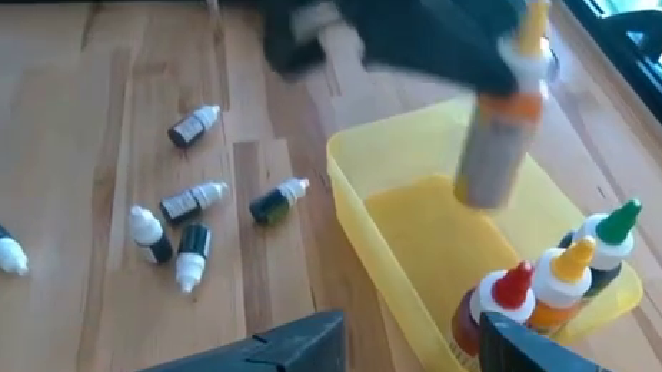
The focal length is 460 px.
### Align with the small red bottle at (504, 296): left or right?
Confirmed: right.

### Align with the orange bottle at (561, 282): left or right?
Confirmed: right.

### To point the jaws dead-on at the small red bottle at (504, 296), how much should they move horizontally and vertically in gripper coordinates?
Move the gripper 4.9 centimetres to the right and 4.0 centimetres down.

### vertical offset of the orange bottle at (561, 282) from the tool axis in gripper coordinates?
The up/down move of the end effector in its own frame that lines it up with the orange bottle at (561, 282) is 3.7 centimetres down.

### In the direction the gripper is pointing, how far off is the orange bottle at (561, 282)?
Roughly 10.8 centimetres ahead of the tips.

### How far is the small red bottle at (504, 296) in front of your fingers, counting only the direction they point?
Approx. 9.9 centimetres.

